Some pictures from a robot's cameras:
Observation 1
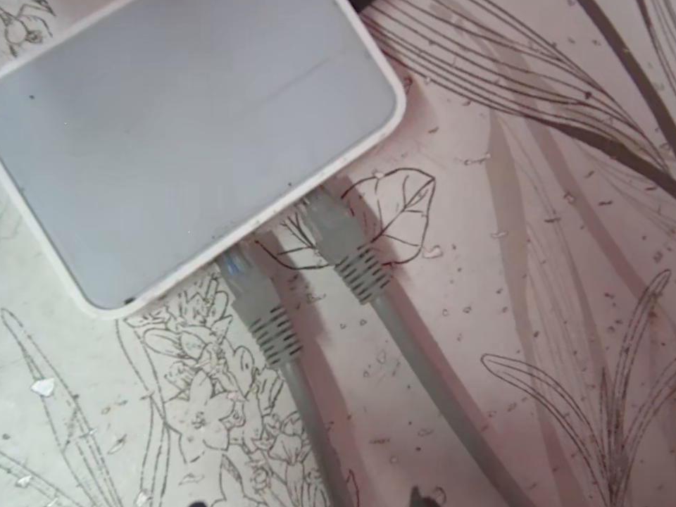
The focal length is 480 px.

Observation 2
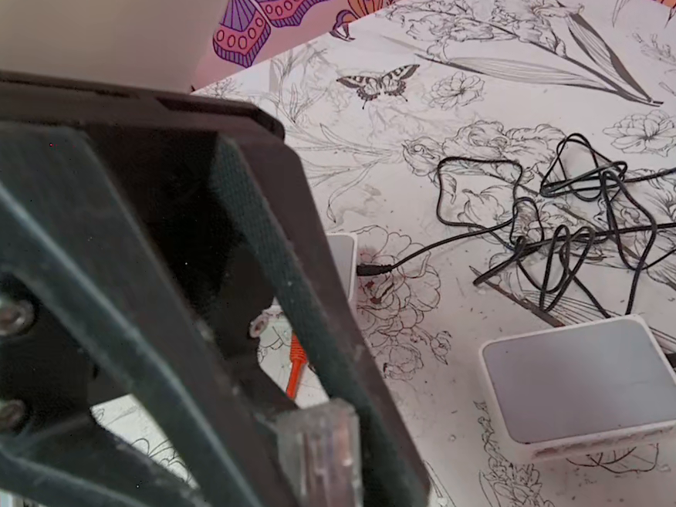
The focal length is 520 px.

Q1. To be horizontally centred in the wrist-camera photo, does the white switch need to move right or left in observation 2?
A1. left

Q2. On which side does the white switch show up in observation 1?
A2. left

